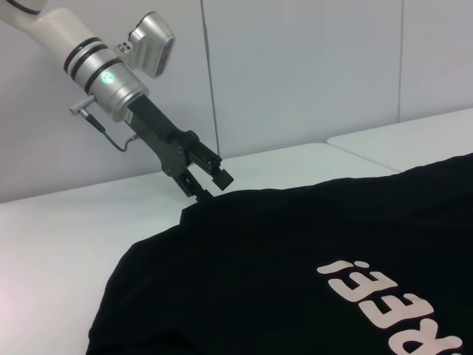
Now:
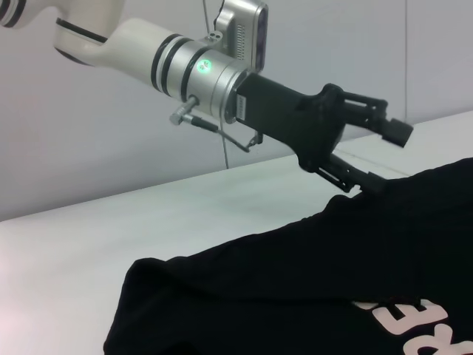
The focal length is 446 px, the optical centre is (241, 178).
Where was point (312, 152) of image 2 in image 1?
moved
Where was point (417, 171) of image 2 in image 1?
[408, 168]
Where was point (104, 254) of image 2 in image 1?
[92, 241]
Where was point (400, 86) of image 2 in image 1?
[395, 82]
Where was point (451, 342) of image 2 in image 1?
[436, 337]
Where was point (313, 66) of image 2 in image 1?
[308, 59]
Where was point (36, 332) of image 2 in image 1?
[21, 318]
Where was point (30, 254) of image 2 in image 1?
[17, 240]
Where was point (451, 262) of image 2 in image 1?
[438, 258]
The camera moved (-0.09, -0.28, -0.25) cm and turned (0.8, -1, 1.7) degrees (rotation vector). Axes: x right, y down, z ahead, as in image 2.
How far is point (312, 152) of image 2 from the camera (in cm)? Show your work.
In image 1: it moved, so can't triangulate
Depth by eye ≈ 42.6 cm
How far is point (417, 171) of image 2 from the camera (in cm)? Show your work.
In image 1: (408, 168)
Lens distortion: small
Corrected for the turn = (408, 168) rotated by (-0.8, 1, -1.7) degrees = (417, 169)
Shift in y = 169 - 171 = -2 px, too small to triangulate
Depth by eye ≈ 66.3 cm
